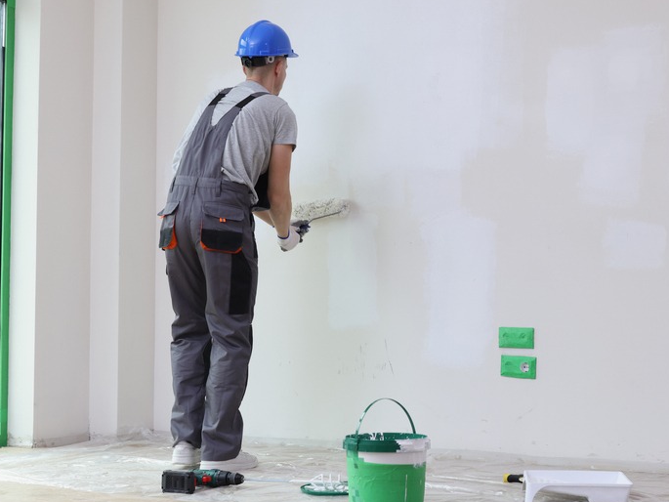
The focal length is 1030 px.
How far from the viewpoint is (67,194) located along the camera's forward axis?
15.2 feet

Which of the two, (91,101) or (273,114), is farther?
(91,101)

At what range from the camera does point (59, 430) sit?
453 centimetres

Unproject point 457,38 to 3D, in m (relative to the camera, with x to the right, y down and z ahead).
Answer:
(0.47, -0.82, 3.94)

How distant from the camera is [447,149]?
394 cm

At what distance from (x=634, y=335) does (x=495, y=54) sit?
1.17 metres

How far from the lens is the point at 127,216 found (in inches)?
184

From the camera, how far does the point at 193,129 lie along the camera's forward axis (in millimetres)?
3573

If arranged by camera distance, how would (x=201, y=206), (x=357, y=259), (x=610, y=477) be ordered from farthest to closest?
1. (x=357, y=259)
2. (x=201, y=206)
3. (x=610, y=477)

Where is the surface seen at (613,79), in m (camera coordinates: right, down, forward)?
(0.98, -0.61, 3.57)

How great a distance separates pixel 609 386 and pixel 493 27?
1402 mm

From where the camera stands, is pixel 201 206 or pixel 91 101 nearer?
pixel 201 206

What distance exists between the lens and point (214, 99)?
3.62m

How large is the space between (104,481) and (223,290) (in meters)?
0.71

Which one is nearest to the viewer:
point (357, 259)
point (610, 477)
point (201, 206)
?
point (610, 477)

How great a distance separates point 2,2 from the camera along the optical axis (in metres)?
4.59

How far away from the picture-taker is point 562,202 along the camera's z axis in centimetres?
366

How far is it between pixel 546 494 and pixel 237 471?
1098 mm

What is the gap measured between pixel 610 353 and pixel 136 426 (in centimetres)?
219

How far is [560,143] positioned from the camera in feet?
12.1

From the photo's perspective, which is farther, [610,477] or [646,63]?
[646,63]

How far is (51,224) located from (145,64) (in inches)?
33.6

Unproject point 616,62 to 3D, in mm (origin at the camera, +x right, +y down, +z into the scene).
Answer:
(994, -667, 3572)
